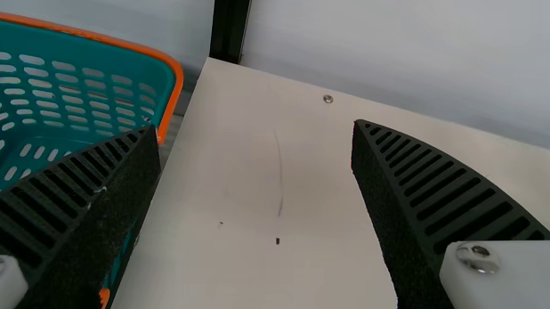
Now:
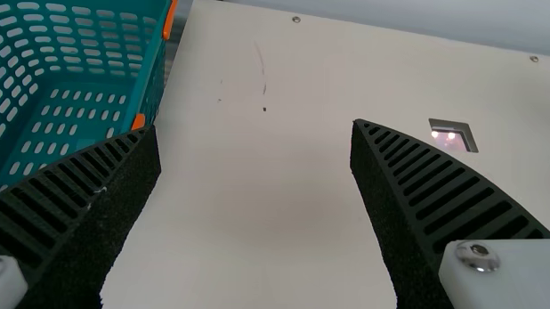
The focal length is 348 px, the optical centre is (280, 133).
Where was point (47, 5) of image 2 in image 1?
[21, 57]
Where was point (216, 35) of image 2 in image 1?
[228, 116]
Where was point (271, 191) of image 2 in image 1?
out of view
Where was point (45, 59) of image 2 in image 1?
[17, 112]
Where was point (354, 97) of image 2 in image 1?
hidden
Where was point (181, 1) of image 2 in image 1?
[192, 51]
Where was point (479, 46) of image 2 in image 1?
[542, 150]
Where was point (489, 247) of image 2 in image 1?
on the gripper
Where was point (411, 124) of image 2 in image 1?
hidden
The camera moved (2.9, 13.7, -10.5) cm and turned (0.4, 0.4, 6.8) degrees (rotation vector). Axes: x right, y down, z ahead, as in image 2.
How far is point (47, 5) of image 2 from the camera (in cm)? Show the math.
In image 1: (21, 57)
Lens distortion: small
Without the rotation = (21, 57) rotated by (-0.4, -0.4, -6.8) degrees = (10, 91)
Shift in y = 91 - 5 = 86 px
Pixels from centre = 91 - 133 = -42 px
Depth = (focal length * move down - pixels from centre * move ahead) / shift = (348 * 13.7 - (-42) * (-10.5)) / 86 = (4767.6 - 441) / 86 = 4326.6 / 86 = 50.3 cm
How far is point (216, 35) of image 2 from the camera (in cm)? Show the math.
In image 1: (228, 116)
Lens distortion: small
Without the rotation = (228, 116) rotated by (-0.4, -0.4, -6.8) degrees = (224, 125)
Shift in y = 125 - 35 = 90 px
Pixels from centre = 125 - 133 = -8 px
Depth = (focal length * move down - pixels from centre * move ahead) / shift = (348 * 13.7 - (-8) * (-10.5)) / 90 = (4767.6 - 84) / 90 = 4683.6 / 90 = 52.0 cm
